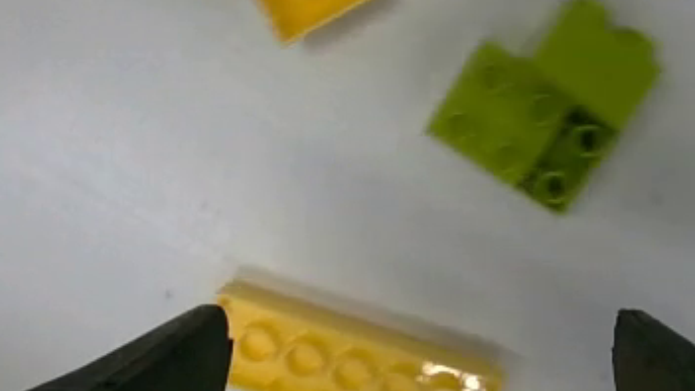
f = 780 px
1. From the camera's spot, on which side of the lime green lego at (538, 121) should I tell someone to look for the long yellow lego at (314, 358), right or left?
left
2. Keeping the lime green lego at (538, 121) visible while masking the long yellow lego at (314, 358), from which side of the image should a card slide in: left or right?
left
